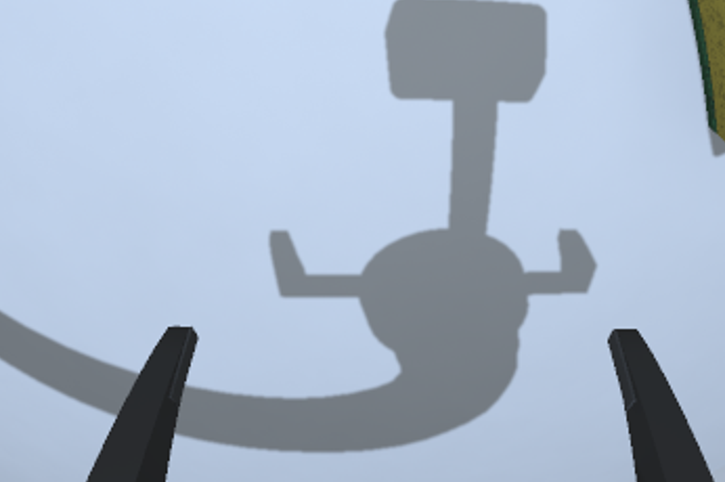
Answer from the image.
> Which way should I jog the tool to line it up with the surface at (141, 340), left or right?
Left.
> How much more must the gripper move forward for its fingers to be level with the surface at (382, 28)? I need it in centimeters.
About 8.0 cm.
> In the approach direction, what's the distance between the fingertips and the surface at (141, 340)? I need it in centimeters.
About 6.0 cm.
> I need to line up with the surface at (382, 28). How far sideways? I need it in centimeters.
0.7 cm to the left.
